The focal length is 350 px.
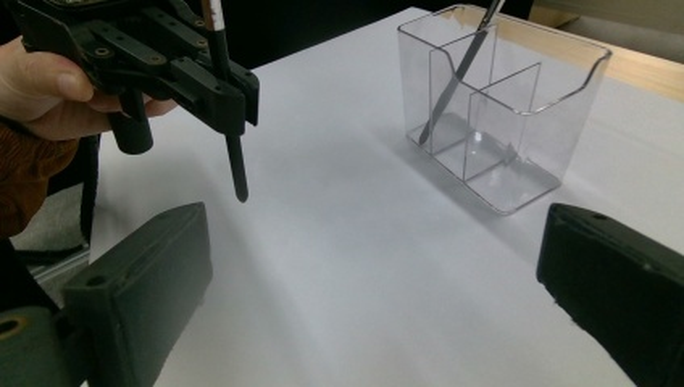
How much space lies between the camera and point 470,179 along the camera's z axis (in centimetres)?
26.2

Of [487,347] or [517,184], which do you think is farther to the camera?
[517,184]

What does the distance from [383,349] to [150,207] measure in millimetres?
251

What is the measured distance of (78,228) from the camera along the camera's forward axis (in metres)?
1.337

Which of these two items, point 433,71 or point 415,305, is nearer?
point 415,305

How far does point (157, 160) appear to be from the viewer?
381mm

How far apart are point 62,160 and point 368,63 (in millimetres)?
339

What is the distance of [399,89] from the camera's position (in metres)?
0.391

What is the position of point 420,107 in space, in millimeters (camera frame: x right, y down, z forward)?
(63, -69, 281)

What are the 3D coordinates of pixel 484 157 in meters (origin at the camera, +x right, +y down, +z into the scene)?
(0.096, -0.024, 0.233)

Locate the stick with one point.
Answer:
(234, 166)

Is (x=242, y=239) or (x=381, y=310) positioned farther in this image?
(x=242, y=239)

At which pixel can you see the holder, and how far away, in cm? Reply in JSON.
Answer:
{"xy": [502, 105], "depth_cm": 19.8}

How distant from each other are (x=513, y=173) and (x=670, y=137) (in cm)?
15.5

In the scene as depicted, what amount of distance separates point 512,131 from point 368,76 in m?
0.255

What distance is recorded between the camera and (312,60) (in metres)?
0.488

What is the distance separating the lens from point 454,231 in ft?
0.807

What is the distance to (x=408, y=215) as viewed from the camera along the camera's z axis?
26.4 cm

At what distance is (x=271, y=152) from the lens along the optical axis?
13.81 inches
